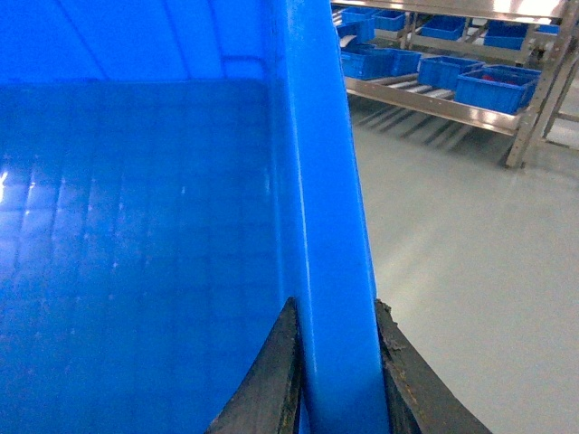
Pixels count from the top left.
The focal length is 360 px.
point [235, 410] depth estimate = 0.064m
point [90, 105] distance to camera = 0.277m
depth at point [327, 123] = 0.094m
